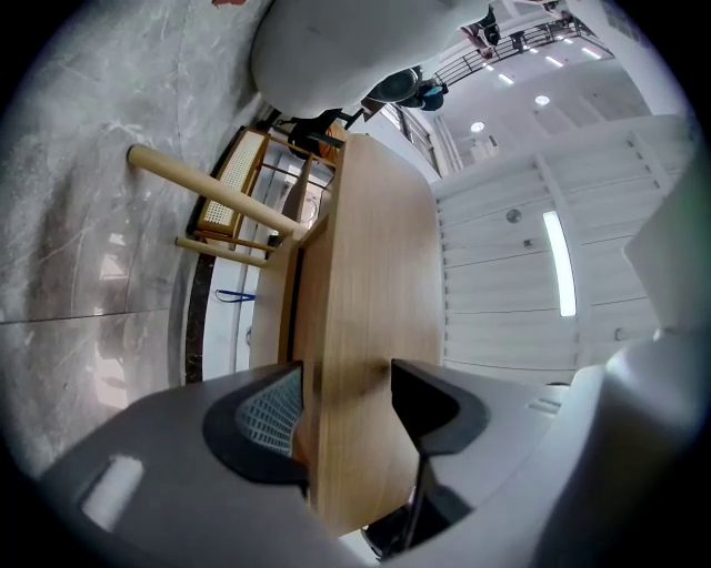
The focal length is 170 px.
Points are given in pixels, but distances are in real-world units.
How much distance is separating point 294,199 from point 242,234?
448mm

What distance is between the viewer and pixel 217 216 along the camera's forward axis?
56.6cm

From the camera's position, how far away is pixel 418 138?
168.93 inches

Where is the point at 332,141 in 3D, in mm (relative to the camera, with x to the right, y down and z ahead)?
(-125, -899, 893)

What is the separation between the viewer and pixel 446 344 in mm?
2407

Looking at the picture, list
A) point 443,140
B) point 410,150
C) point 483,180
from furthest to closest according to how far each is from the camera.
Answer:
point 443,140
point 410,150
point 483,180

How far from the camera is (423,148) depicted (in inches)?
174.14

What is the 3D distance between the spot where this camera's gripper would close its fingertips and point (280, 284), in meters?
0.246

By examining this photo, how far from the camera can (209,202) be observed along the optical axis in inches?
21.55

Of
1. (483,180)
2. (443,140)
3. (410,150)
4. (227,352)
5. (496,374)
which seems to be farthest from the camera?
(443,140)

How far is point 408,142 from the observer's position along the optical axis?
9.487 ft

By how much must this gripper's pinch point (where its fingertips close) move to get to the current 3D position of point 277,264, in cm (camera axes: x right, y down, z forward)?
(-17.7, -9.0, 24.9)

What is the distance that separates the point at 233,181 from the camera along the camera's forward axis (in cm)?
60.4

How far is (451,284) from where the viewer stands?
2.511 metres

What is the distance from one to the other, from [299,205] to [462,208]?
2.941 meters

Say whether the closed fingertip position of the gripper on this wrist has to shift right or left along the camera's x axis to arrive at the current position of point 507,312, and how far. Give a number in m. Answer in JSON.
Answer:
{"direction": "right", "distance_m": 2.101}

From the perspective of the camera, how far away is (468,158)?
432.0 cm

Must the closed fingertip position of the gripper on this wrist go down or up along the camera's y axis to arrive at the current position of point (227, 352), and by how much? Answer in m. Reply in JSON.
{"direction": "down", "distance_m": 0.375}

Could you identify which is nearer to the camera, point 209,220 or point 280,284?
point 280,284

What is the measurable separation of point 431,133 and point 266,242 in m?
7.846

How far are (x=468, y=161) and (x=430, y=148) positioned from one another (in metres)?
1.507

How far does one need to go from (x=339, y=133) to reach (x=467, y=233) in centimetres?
241.4

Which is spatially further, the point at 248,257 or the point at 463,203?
the point at 463,203

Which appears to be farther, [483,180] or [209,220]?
[483,180]

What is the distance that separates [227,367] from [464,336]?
112.15 inches

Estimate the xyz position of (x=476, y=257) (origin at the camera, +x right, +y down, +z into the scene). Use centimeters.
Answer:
(192.0, -35.4, 224.6)

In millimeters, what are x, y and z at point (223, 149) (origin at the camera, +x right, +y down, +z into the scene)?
(-625, -644, 568)
